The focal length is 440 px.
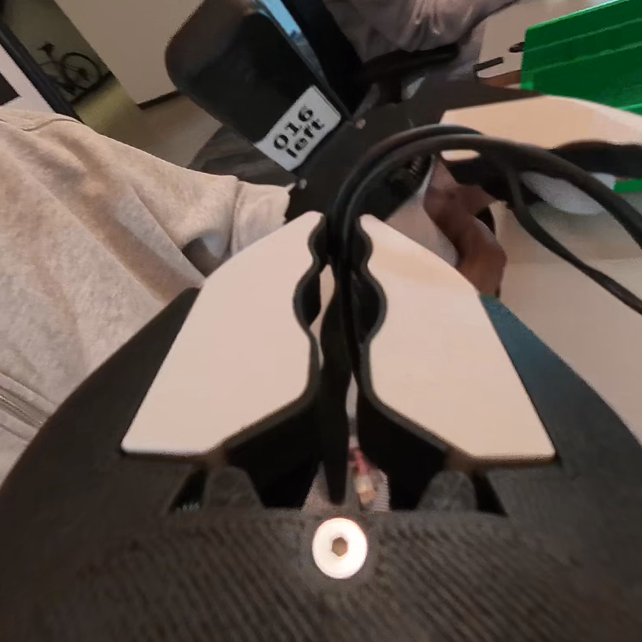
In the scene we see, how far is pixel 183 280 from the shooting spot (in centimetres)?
39.7

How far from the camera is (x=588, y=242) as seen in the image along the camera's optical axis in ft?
1.249

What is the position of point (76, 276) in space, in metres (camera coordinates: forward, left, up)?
(0.324, 0.175, 0.037)

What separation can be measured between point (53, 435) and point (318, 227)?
73mm

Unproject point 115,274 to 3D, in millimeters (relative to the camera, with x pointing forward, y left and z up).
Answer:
(339, 155, 40)

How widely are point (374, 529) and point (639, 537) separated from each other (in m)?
0.034

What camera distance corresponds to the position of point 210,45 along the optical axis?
14.2cm

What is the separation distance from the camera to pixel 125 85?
4.417 meters

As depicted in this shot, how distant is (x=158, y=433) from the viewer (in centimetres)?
7.2

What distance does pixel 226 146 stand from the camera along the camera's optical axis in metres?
2.932

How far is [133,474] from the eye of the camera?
0.067 metres

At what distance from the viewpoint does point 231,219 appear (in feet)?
1.397

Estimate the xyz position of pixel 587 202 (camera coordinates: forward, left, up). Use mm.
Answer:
(166, -108, 49)

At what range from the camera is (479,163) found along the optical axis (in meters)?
0.152
